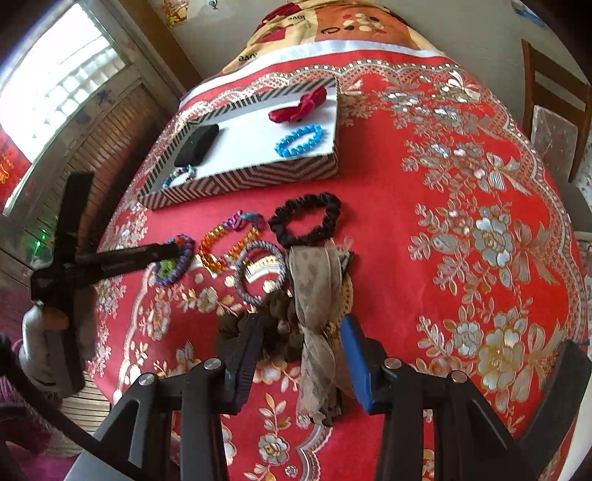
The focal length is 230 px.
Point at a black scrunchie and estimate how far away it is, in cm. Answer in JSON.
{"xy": [307, 202], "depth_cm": 22.0}
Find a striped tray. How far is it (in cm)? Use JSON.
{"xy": [282, 171], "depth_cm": 23.1}
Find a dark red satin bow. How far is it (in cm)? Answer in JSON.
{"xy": [311, 101], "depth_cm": 27.5}
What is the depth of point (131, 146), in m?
0.542
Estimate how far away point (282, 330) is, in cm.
16.1
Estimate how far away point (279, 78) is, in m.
0.363
